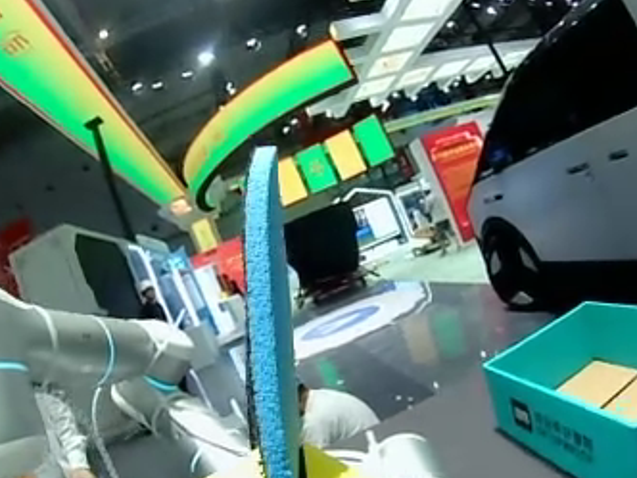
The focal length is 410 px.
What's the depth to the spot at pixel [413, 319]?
roughly 4.86 m
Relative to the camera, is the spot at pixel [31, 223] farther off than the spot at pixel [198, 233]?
no
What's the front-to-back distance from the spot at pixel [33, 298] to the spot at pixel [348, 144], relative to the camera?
roughly 4.08 m
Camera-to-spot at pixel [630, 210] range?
roughly 1.80 m
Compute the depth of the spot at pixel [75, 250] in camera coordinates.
roughly 4.80 m
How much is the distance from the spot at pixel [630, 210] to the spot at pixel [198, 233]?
roughly 8.21 m
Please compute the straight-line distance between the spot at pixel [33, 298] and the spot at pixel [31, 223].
roughly 2.73 m
